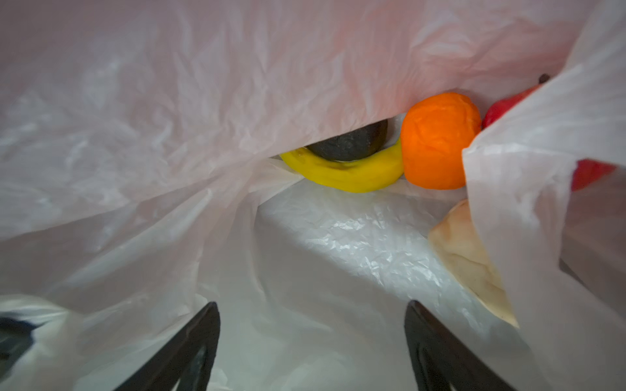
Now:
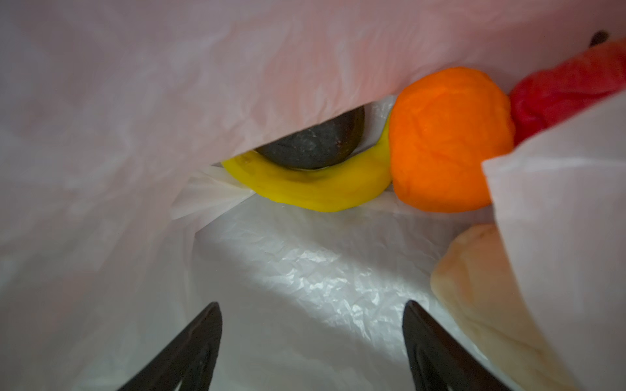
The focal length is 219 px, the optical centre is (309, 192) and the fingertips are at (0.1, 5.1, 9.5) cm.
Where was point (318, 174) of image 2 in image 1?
[351, 164]
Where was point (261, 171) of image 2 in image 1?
[310, 161]
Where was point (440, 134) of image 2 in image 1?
[431, 134]
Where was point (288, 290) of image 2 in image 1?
[323, 249]
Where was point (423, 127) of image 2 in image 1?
[421, 130]
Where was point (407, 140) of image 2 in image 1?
[411, 138]
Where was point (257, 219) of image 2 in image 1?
[302, 198]
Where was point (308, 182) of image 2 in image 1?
[344, 169]
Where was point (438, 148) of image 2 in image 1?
[429, 143]
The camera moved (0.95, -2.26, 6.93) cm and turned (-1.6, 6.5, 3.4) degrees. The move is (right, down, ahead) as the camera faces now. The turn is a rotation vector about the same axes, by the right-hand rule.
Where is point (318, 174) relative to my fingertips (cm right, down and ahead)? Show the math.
Match in image 1: (351, 164)
Lens distortion: small, but non-square pixels can throw off triangulation
Depth by eye ≈ 14.8 cm
Right of the camera = (x - centre x) × depth / focal length = (318 - 309) × 14.8 / 219 = 0.6 cm
Down from the camera = (y - centre y) × depth / focal length = (174 - 192) × 14.8 / 219 = -1.2 cm
Offset = (right, down, depth) - fingertips = (0.6, -1.2, 14.8) - (0.1, 5.1, 9.5) = (0.5, -6.3, 5.3) cm
Would closing now pinch that exact spot? no
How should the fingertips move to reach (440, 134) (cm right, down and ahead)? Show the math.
Match in image 1: (431, 134)
Lens distortion: small
Corrected for the turn = (431, 134) rotated by (1.6, -6.5, -3.4) degrees = (398, 125)
Shift in x = 398 - 440 = -42 px
Pixels from centre = 398 - 309 = 89 px
Depth = (focal length × move right - pixels from centre × move ahead) / shift = (219 × 0.95 - 89 × 6.93) / (-42) = (208.05 - 616.77) / (-42) = -408.72 / (-42) = 9.7 cm
Right of the camera ≈ 5.9 cm
Down from the camera ≈ -2.4 cm
Offset = (right, down, depth) - fingertips = (5.9, -2.4, 9.7) - (0.1, 5.1, 9.5) = (5.8, -7.5, 0.2) cm
Would closing now pinch that exact spot? no
